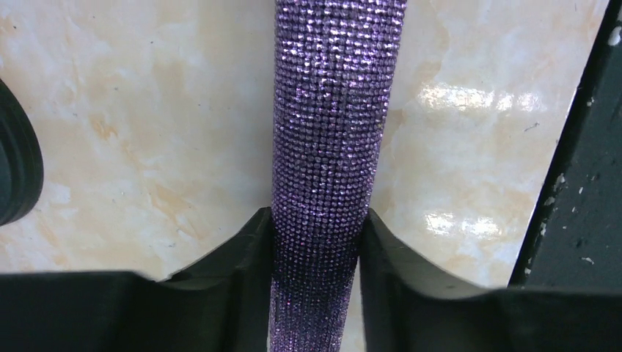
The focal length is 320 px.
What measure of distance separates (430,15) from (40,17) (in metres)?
0.171

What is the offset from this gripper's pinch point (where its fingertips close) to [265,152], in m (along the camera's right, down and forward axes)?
(-0.024, -0.031, 0.000)

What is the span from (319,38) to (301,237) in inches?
2.56

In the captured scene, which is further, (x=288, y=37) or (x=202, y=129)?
(x=202, y=129)

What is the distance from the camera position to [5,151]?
162mm

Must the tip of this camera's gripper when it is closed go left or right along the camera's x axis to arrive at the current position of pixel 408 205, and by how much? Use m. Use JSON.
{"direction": "right", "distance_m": 0.043}

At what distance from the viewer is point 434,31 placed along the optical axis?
120 millimetres

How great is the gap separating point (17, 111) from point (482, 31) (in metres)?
0.221

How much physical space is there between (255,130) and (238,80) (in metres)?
0.023

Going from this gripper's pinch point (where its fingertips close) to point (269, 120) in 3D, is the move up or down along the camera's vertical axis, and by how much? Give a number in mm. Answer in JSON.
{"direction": "up", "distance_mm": 44}

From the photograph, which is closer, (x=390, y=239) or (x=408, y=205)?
(x=390, y=239)

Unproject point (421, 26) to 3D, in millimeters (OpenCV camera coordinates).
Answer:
(40, -57, 120)

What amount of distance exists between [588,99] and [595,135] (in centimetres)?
1.5

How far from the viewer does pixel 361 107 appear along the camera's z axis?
0.096 meters

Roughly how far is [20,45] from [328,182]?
0.544 feet

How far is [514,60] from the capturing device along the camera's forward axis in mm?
119

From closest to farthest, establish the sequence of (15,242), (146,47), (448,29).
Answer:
(448,29) < (146,47) < (15,242)

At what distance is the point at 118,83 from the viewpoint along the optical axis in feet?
0.489

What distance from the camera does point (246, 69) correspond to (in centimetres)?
13.7

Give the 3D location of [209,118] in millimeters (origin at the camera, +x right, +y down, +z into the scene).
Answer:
(-50, -27, 148)

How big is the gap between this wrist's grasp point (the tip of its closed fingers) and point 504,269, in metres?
0.094

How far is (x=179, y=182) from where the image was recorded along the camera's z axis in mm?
163

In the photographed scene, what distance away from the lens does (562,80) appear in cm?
11.8

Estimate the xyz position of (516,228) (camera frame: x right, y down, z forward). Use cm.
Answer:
(9.1, 2.4, 14.2)

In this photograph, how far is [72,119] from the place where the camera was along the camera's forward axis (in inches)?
6.32

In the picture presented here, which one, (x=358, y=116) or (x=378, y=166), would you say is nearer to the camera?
(x=358, y=116)

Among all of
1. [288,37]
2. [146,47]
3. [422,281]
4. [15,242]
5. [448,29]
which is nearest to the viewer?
[422,281]
